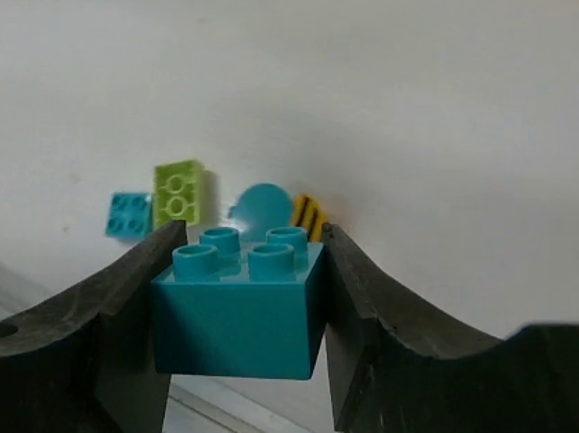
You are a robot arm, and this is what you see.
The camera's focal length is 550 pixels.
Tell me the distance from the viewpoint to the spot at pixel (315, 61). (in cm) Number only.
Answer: 39.1
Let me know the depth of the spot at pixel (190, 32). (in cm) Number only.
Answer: 42.2
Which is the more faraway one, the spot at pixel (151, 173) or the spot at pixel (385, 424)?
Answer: spot at pixel (151, 173)
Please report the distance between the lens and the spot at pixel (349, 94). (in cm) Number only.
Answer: 37.9
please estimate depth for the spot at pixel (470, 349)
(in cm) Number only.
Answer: 7.0
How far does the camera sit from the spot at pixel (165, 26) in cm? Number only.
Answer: 42.9
